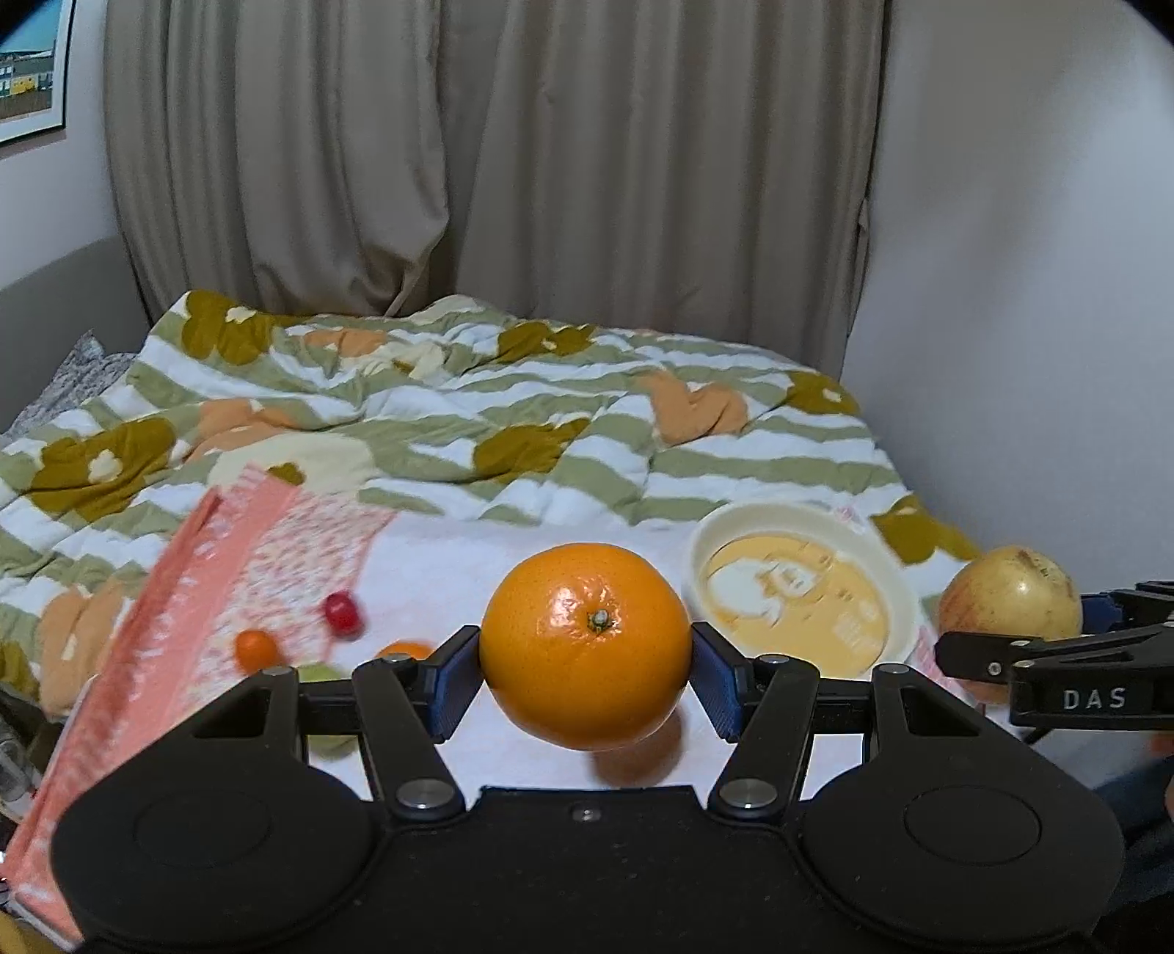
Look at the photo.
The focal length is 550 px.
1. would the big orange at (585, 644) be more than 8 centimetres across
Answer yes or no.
no
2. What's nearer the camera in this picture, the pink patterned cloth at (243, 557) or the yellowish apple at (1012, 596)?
the yellowish apple
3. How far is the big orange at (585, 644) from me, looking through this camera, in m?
0.124 metres
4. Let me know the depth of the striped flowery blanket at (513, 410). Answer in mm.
983 millimetres
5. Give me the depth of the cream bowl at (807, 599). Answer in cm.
42.0 centimetres
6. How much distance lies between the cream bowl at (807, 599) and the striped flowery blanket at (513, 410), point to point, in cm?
69.4 centimetres
